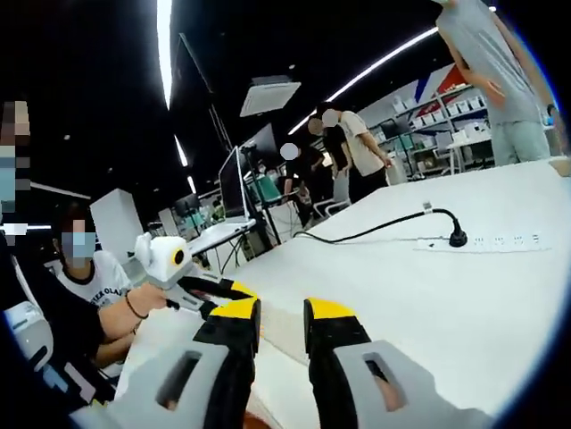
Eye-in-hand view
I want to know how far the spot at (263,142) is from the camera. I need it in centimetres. The camera is 177.9 centimetres from the spot at (263,142).
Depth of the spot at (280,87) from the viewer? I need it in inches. Around 97.7 inches.
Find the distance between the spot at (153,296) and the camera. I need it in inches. 9.2 inches from the camera.
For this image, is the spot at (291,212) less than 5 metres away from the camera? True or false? true
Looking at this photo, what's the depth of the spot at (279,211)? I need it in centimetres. It's roughly 204.8 centimetres from the lens.
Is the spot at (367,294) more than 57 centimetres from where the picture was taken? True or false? false
